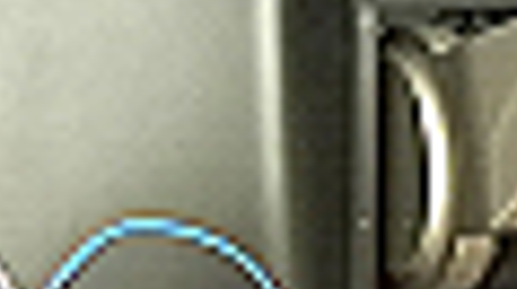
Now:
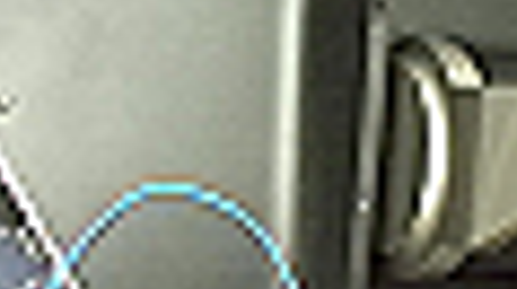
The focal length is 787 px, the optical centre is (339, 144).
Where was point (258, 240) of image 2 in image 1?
[249, 275]
